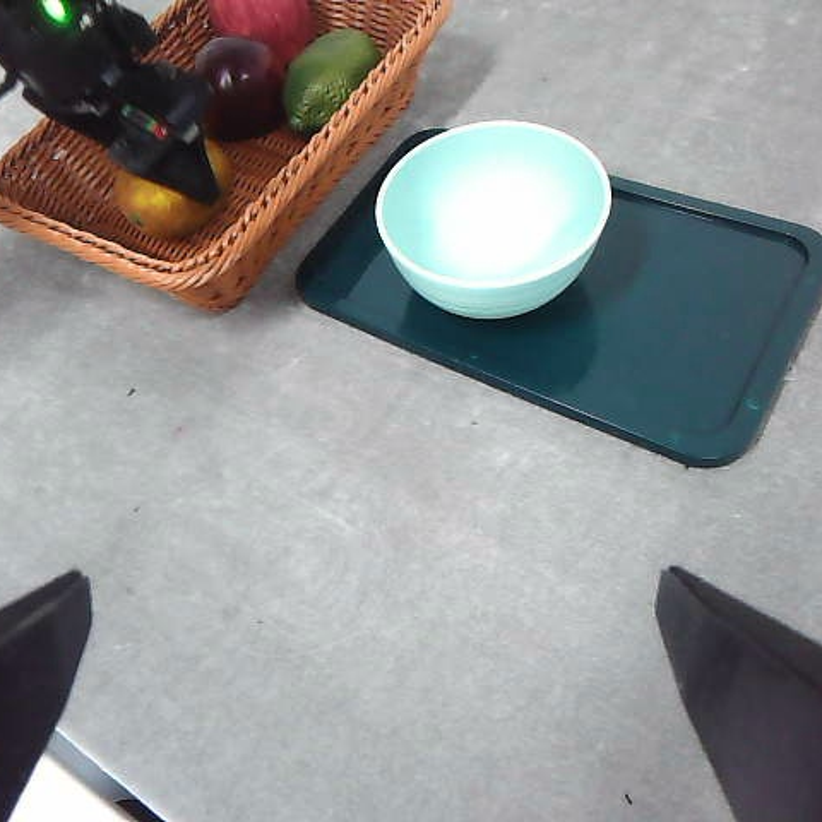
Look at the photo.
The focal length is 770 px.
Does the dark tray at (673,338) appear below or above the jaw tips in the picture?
In the picture, the dark tray at (673,338) is above the jaw tips.
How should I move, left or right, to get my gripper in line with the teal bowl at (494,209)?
Looks like right.
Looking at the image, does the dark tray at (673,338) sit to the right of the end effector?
yes
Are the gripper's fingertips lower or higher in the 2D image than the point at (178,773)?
The gripper's fingertips are higher in the 2D image.
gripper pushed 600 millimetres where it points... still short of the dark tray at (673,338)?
no
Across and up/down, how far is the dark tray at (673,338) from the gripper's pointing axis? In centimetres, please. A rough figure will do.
You'd move 16 centimetres right and 4 centimetres down.
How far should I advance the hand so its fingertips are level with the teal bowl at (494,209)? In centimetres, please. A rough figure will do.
Approximately 36 centimetres.
